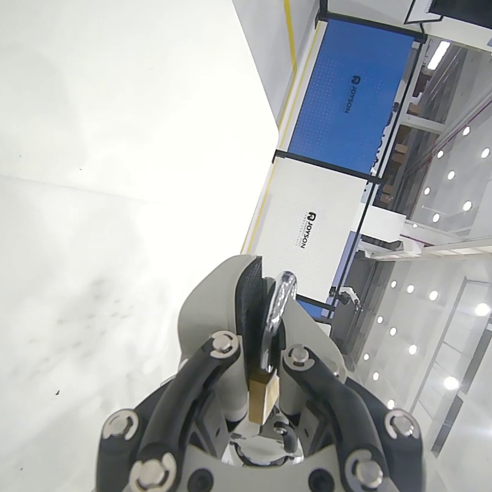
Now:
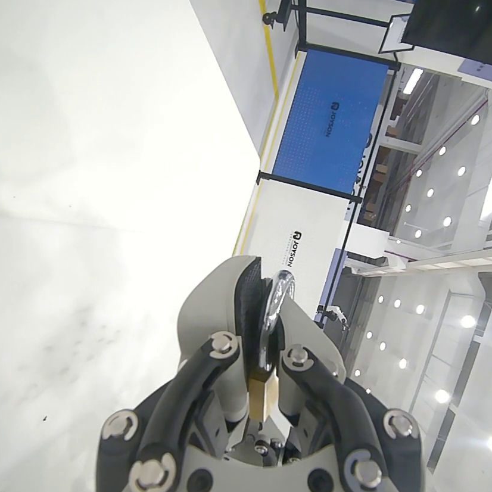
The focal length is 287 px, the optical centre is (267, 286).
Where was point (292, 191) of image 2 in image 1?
[308, 170]
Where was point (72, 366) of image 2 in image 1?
[85, 341]
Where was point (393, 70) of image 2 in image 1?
[418, 43]
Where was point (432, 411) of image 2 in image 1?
[439, 397]
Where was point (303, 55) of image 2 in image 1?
[324, 25]
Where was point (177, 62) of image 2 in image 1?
[197, 14]
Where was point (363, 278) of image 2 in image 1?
[376, 262]
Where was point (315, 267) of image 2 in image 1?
[329, 248]
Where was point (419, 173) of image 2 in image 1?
[440, 153]
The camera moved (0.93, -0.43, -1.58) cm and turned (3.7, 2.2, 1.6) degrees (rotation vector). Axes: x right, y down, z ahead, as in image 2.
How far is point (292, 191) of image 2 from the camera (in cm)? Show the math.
Same point in image 1: (308, 170)
Lens distortion: small
With the camera's turn undone = (308, 170) rotated by (-3.7, -2.2, -1.6) degrees = (293, 191)
Shift in x = 293 - 292 = 1 px, too small to triangulate
Estimated depth ~ 324.8 cm
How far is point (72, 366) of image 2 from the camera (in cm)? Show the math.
Same point in image 1: (85, 341)
Lens distortion: too large to triangulate
Estimated depth ~ 24.3 cm
